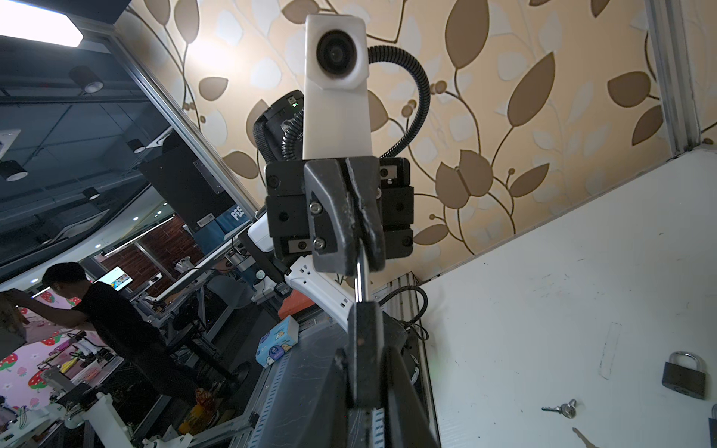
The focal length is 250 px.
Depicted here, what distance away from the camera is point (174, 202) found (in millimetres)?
759

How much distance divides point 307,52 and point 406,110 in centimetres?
53.7

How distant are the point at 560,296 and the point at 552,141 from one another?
1.218 feet

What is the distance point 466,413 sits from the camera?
1.376 feet

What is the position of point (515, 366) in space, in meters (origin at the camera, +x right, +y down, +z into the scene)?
(0.252, 0.238, 0.430)

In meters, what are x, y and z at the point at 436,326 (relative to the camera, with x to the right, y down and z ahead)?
(0.161, 0.239, 0.590)

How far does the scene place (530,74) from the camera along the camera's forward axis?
0.582 metres

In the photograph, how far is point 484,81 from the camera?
59.4cm

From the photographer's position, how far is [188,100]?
2.147ft

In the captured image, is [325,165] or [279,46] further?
[279,46]

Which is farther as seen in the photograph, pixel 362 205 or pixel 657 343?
pixel 657 343

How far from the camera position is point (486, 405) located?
16.20 inches

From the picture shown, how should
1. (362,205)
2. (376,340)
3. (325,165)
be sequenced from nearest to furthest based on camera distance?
(376,340)
(362,205)
(325,165)

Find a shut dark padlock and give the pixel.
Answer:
(682, 378)

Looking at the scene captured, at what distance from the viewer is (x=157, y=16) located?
587 millimetres

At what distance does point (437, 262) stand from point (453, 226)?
12.1 cm

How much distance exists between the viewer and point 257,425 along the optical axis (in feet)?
2.192

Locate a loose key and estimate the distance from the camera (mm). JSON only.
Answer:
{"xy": [562, 409], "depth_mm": 352}

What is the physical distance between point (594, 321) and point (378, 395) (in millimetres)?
517
